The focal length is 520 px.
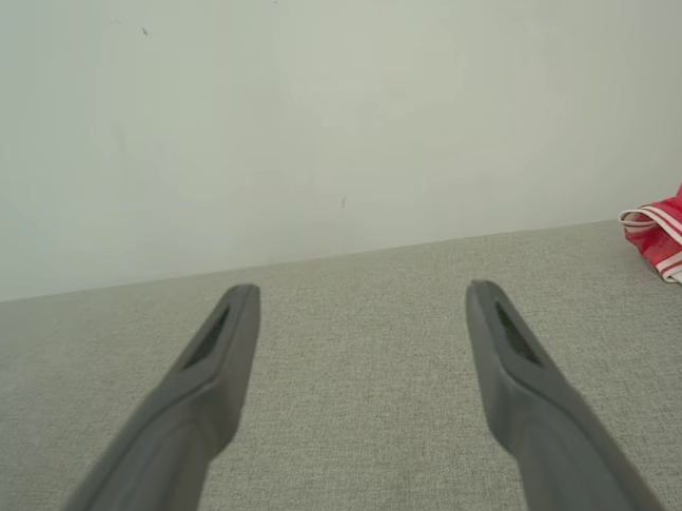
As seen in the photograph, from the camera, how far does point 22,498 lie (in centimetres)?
28.9

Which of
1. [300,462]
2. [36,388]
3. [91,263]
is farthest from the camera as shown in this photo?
[91,263]

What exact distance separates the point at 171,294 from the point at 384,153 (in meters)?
0.296

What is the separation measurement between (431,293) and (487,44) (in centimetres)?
32.4

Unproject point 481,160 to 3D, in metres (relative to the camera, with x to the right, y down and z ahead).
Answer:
(0.167, -0.114, 0.610)

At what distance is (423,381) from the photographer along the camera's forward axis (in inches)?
11.52

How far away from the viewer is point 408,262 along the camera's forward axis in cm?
44.2

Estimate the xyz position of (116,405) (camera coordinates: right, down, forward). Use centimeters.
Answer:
(-14.2, 9.5, 33.9)

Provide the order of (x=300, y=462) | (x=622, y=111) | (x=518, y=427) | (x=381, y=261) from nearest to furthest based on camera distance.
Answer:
(x=518, y=427), (x=300, y=462), (x=381, y=261), (x=622, y=111)

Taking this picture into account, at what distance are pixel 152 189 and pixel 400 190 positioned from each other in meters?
0.329

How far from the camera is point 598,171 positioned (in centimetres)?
59.1

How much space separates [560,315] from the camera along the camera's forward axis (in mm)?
323

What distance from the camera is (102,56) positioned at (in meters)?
0.636

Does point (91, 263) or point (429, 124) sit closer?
point (429, 124)

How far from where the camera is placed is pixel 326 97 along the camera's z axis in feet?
2.002

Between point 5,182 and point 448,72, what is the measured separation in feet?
2.029

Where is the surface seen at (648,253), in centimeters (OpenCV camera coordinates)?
(22.0, -0.1, 35.5)

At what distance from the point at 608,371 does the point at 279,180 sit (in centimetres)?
48.1

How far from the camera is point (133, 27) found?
2.014 ft

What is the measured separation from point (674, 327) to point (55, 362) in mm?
431

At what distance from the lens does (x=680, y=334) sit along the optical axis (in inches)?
11.20

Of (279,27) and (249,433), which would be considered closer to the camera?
(249,433)

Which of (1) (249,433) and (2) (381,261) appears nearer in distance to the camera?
(1) (249,433)
